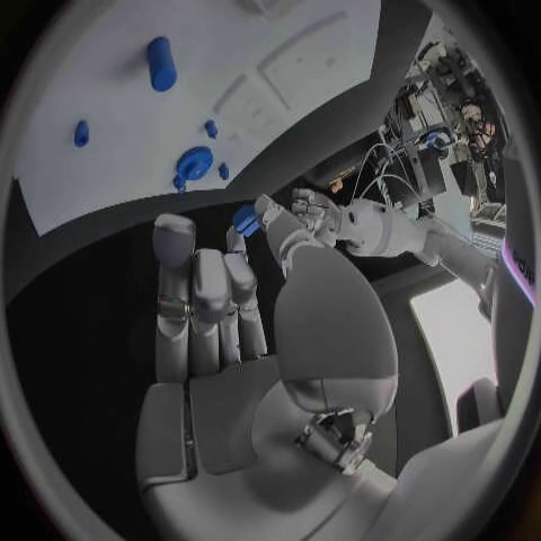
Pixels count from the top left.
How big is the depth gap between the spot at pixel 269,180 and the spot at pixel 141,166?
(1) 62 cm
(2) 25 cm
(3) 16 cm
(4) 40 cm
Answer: 4
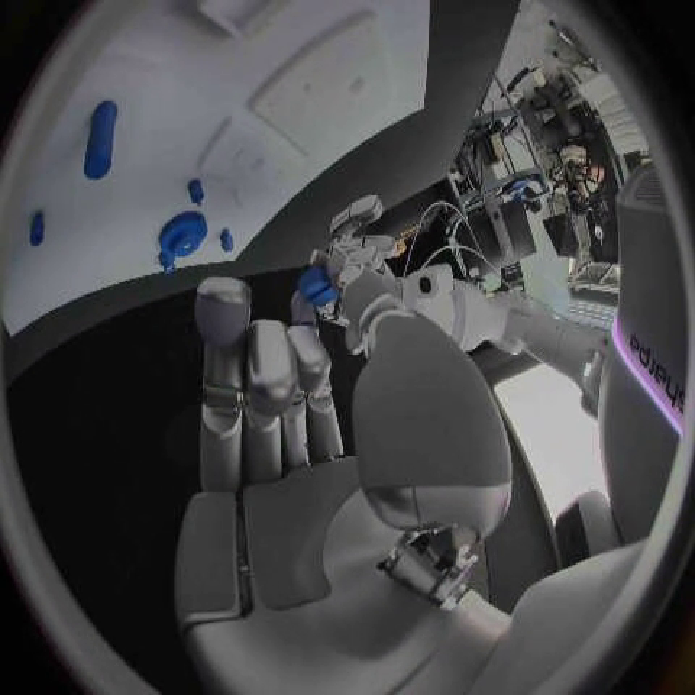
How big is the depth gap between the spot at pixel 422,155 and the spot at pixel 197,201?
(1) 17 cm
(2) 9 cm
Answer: 1
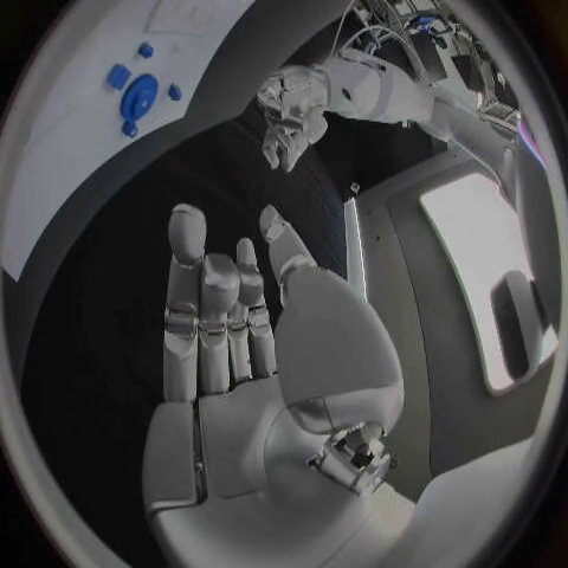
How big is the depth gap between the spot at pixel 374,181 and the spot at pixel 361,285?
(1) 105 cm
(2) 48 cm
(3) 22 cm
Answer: 2
